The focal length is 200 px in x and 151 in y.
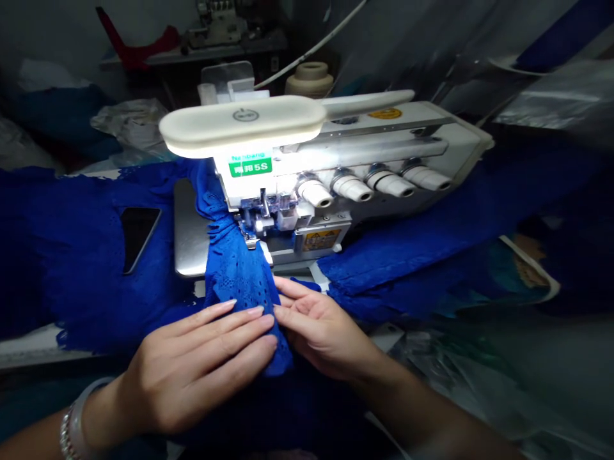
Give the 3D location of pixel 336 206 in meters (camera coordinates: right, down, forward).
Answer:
(0.031, -0.036, 0.252)

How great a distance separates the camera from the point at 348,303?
0.975ft

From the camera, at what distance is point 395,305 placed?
0.973 feet

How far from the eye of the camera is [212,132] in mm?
80

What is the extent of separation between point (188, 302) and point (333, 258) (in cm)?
23.0

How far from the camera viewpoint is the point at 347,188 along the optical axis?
0.187m

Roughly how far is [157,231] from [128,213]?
0.101 metres

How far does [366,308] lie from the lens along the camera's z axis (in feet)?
0.960

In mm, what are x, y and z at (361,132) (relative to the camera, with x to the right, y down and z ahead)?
(40, -102, 176)

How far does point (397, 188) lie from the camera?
189 millimetres

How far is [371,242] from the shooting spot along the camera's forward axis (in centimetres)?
31.3

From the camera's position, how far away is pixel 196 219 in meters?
0.239

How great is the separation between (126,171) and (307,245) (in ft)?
1.668

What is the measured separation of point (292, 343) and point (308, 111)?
247mm

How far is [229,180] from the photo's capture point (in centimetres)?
15.9

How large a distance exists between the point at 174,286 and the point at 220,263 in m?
0.134

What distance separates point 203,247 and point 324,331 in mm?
163

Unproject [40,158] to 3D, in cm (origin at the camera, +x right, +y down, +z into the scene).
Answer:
(-181.0, -67.8, 92.8)
